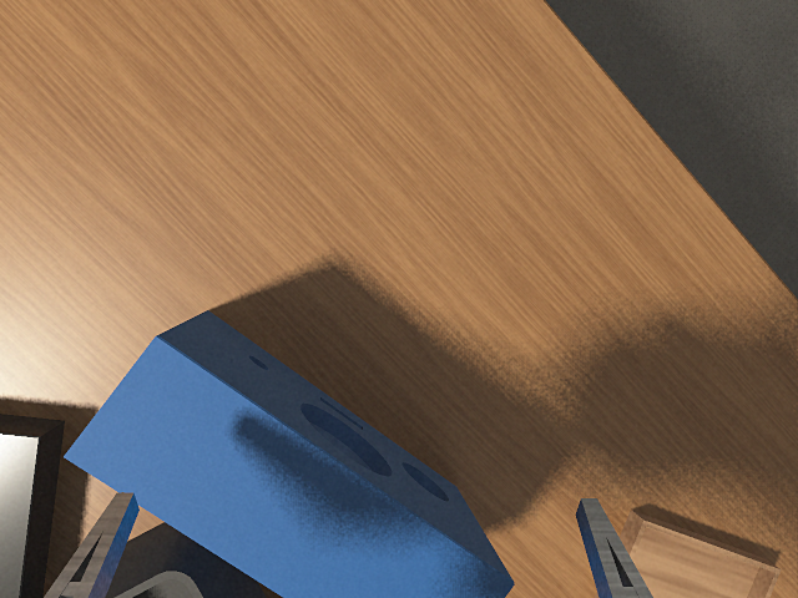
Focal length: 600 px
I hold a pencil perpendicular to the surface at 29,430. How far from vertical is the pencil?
88 degrees
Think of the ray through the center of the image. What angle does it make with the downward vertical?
9 degrees
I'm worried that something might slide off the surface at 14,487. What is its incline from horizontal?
0 degrees
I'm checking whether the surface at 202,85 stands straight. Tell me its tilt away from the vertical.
90 degrees
